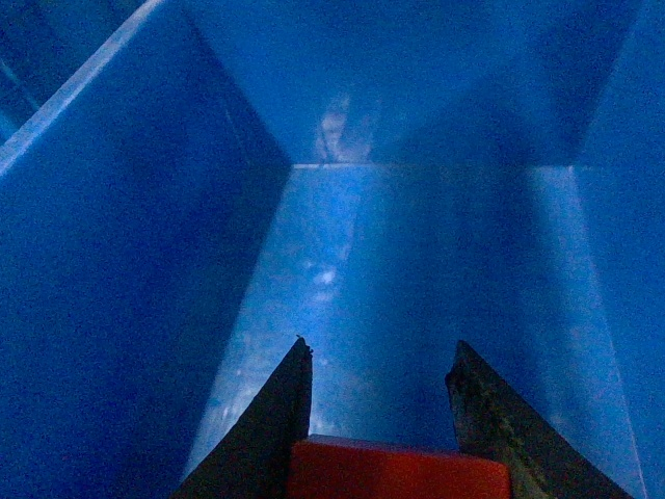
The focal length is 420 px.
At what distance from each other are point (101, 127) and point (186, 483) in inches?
10.02

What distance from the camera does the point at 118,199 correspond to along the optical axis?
0.881 ft

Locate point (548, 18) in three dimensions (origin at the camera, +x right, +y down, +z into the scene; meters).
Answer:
(0.138, -0.162, 0.278)

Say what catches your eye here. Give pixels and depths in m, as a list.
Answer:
- magnetic block [400, 470]: 0.065 m

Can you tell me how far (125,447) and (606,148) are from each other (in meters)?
0.391

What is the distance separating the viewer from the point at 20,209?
0.682ft

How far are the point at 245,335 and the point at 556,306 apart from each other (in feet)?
0.742

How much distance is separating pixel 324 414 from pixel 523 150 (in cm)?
27.1

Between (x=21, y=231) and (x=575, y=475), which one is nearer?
(x=575, y=475)

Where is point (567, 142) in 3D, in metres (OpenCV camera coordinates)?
(0.188, -0.098, 0.346)

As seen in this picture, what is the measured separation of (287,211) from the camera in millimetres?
388

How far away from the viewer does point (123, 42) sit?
27.3 centimetres

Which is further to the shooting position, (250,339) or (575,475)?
(250,339)

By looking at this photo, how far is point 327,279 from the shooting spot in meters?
0.338

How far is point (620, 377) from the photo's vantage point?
0.847ft

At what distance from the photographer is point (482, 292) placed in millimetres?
313

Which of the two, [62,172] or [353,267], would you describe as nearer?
[62,172]

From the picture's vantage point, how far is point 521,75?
0.309m
